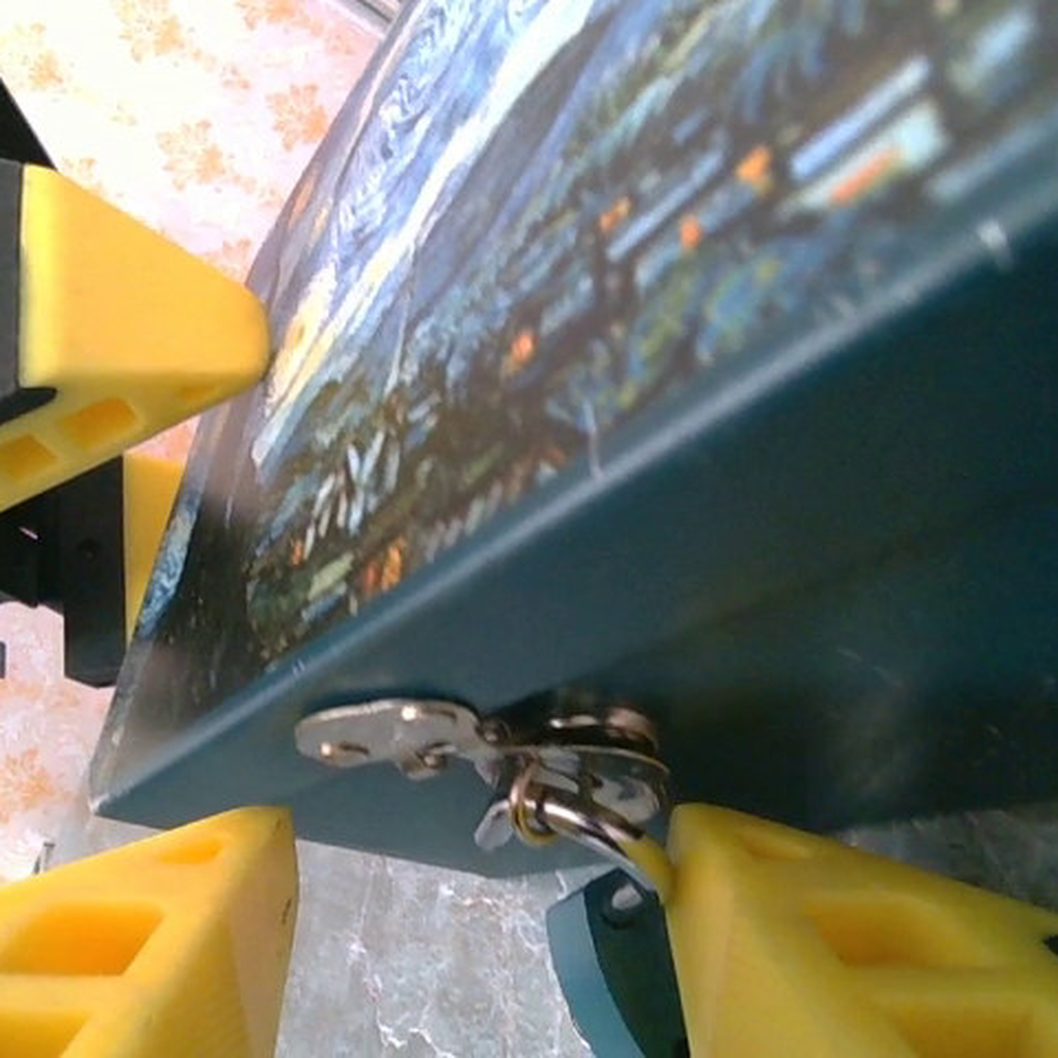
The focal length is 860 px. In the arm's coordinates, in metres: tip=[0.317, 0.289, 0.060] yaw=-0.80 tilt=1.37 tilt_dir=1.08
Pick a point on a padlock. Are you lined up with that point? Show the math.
Padlock: pixel (611, 984)
Spot straight below the gripper: (482, 845)
Error right in the image ~ -0.008 m, ignoring height (the point only appears right of the landing spot because of the viewpoint)
Error up in the image ~ -0.008 m
Image right, in the arm's axes = (cos(yaw), sin(yaw)) = (cos(-0.80), sin(-0.80)) = (0.697, -0.717)
Image up, in the arm's axes = (-sin(yaw), cos(yaw)) = (0.717, 0.697)
Move = error right * image right + error up * image up = -0.008 * (0.697, -0.717) + (-0.008) * (0.717, 0.697) = (-0.011, 0.000) m
Target = tip + move = (0.317, 0.289) + (-0.011, 0.000) = (0.306, 0.289) m
Length of the move = sqrt((-0.011)**2 + 0.000**2) = 0.011 m
Lined up (within 0.02 m)? 0.011 < 0.02, so yes
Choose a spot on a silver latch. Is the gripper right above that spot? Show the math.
Silver latch: pixel (393, 730)
Spot straight below the gripper: (482, 845)
Error right in the image ~ 0.018 m, ignoring height (the point only appears left of the landing spot because of the viewpoint)
Error up in the image ~ 0.000 m
Image right, in the arm's axes = (cos(yaw), sin(yaw)) = (cos(-0.80), sin(-0.80)) = (0.697, -0.717)
Image up, in the arm's axes = (-sin(yaw), cos(yaw)) = (0.717, 0.697)
Move = error right * image right + error up * image up = 0.018 * (0.697, -0.717) + 0.000 * (0.717, 0.697) = (0.013, -0.013) m
Target = tip + move = (0.317, 0.289) + (0.013, -0.013) = (0.330, 0.276) m
Length of the move = sqrt(0.013**2 + (-0.013)**2) = 0.018 m
Lined up (within 0.02 m)? 0.018 < 0.02, so yes
